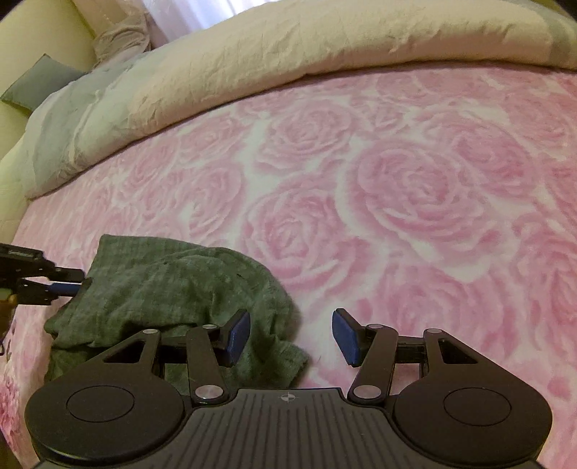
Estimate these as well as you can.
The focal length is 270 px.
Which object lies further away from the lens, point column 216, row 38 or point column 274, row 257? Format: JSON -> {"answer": "point column 216, row 38"}
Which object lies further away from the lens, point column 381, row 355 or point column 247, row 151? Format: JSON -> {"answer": "point column 247, row 151"}
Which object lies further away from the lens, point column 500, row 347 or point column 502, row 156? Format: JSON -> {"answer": "point column 502, row 156"}
